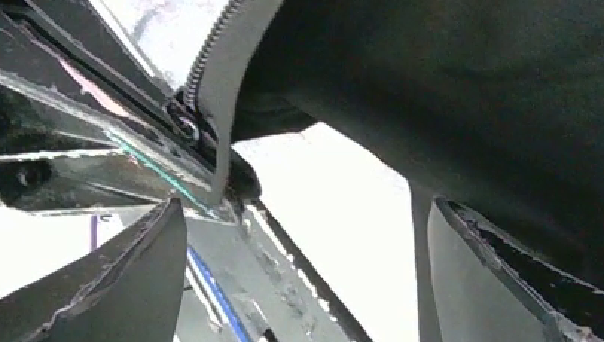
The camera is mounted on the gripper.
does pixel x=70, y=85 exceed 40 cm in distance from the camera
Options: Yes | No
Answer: No
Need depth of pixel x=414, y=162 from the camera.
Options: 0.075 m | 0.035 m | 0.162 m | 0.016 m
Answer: 0.162 m
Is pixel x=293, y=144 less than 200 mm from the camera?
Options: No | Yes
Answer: No
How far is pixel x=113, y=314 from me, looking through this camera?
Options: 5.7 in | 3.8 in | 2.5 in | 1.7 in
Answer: 3.8 in
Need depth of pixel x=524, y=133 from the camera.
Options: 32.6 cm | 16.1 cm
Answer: 16.1 cm
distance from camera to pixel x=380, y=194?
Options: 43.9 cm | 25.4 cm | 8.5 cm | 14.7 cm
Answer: 25.4 cm
